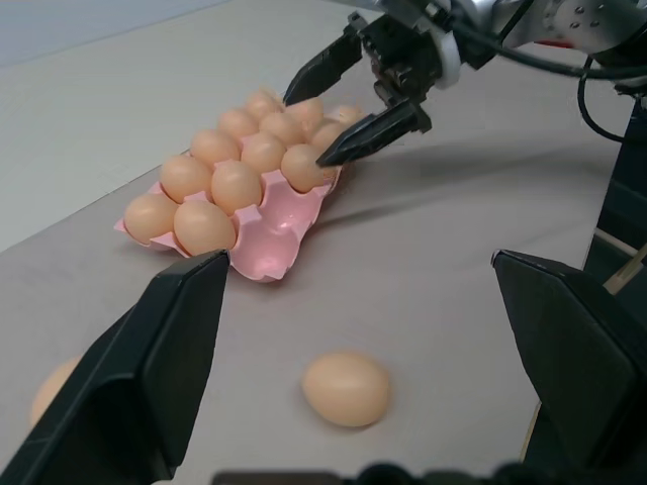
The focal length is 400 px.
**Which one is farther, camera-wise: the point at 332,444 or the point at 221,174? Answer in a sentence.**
The point at 221,174 is the farther one.

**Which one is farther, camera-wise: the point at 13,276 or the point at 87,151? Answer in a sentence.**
The point at 87,151 is the farther one.

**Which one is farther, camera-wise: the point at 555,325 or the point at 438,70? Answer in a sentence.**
The point at 438,70 is the farther one.

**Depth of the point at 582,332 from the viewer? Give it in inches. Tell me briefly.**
About 2.7 inches from the camera.

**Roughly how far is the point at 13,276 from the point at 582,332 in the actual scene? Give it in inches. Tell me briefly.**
Around 13.7 inches, point to point.

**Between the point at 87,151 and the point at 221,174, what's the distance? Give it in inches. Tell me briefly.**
Somewhere around 8.4 inches.

